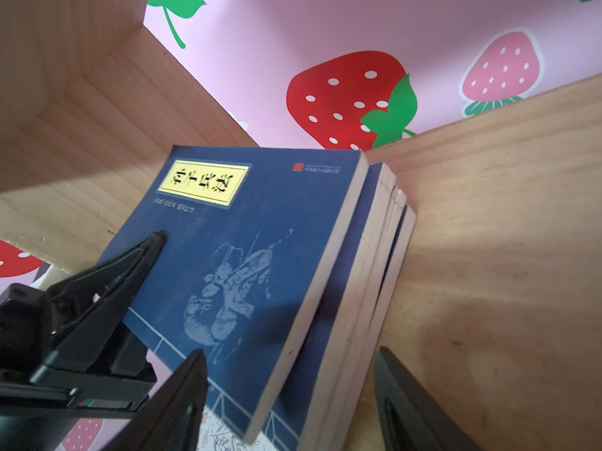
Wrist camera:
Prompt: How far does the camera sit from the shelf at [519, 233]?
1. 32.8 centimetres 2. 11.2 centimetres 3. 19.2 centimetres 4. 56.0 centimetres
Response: 2. 11.2 centimetres

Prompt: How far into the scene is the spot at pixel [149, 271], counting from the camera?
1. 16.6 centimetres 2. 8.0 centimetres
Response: 1. 16.6 centimetres

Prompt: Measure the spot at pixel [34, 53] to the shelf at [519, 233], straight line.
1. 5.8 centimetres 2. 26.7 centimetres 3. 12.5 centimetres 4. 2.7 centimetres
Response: 2. 26.7 centimetres

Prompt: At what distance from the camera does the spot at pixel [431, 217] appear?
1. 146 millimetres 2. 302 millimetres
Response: 1. 146 millimetres

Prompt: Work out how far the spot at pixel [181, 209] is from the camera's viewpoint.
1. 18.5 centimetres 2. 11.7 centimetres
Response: 1. 18.5 centimetres

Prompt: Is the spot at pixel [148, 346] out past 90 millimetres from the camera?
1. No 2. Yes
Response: 2. Yes

